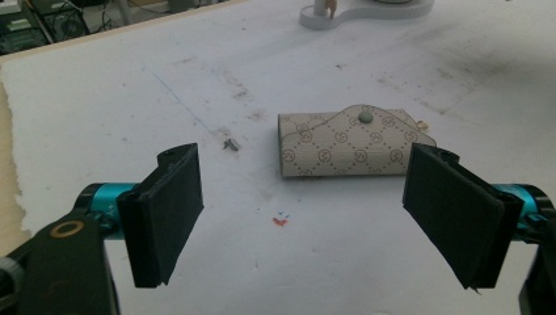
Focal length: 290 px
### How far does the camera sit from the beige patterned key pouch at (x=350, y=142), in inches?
roughly 7.7in

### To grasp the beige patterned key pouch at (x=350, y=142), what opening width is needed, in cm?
roughly 5.3cm

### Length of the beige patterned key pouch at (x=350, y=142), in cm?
roughly 10.7cm

